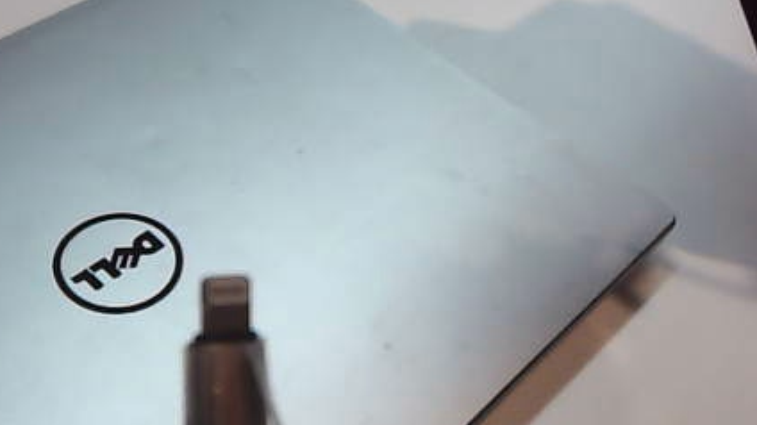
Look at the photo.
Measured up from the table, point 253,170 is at 1.9 cm.
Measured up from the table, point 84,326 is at 2.0 cm.
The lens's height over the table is 22.7 cm.
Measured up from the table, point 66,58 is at 2.0 cm.
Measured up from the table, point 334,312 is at 1.9 cm.
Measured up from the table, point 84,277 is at 2.0 cm.
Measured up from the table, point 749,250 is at 0.0 cm.
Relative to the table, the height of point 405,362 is 1.9 cm.
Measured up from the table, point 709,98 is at 0.0 cm.
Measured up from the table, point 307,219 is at 1.9 cm.
